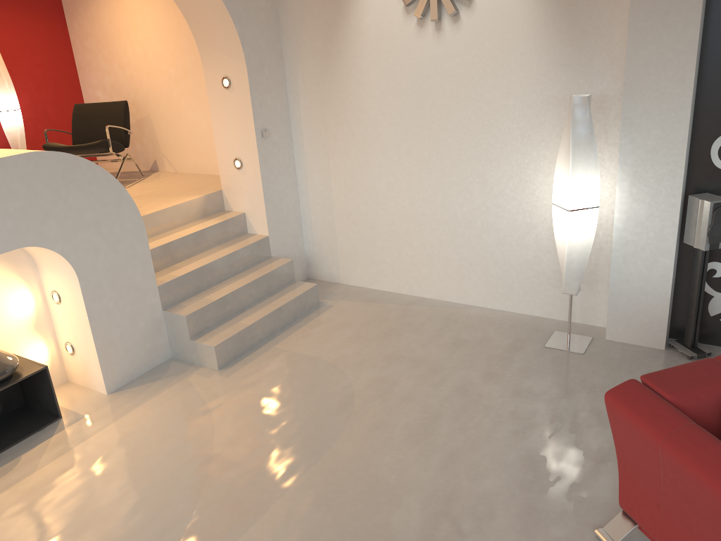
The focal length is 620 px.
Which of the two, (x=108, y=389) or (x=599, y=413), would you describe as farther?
(x=108, y=389)

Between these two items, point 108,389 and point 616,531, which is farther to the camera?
point 108,389

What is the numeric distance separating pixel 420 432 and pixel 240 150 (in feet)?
10.0

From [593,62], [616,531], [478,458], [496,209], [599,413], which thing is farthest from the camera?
[496,209]

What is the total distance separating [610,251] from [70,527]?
3894mm

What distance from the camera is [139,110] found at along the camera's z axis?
267 inches

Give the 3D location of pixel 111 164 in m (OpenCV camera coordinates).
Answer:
(-2.93, -1.25, 7.35)

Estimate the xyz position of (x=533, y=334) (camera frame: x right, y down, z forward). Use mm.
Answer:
(1330, 490, 4803)

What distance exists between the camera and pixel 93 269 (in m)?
4.20

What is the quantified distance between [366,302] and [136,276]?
202cm

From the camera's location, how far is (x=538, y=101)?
451 cm

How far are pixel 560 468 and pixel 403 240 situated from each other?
2.65 meters

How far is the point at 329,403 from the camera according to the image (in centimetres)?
411

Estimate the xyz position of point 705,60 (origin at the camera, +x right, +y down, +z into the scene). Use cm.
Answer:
(215, -131, 389)

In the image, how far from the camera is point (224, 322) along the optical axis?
495cm

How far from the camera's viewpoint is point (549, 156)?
460 cm

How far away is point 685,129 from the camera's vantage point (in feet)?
12.8

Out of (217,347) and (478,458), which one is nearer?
(478,458)

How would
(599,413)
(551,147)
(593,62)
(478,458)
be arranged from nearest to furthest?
(478,458) → (599,413) → (593,62) → (551,147)

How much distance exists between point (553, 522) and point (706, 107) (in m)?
2.76

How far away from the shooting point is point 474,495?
3198 mm

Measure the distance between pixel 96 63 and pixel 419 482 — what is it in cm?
590

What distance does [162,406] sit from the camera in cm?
422
